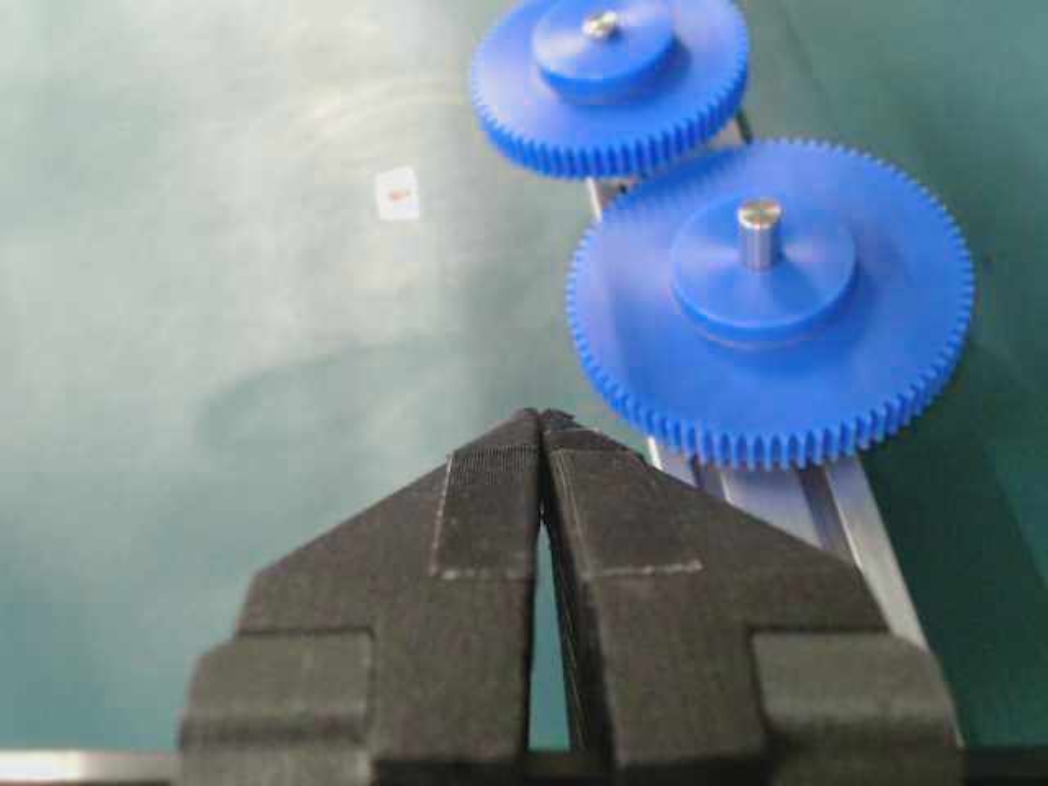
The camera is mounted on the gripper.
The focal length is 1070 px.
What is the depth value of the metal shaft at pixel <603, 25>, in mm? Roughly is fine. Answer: 359
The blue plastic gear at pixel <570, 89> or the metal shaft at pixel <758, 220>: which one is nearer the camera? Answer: metal shaft
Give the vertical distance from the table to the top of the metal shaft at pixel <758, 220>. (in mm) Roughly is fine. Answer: 78
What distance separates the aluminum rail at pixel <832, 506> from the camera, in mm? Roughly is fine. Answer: 311
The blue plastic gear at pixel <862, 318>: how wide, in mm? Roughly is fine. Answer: 119
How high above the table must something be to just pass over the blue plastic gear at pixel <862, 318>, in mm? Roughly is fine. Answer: 61
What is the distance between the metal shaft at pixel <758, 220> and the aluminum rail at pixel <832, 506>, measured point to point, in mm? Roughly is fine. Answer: 86
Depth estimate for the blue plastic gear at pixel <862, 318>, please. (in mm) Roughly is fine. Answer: 308
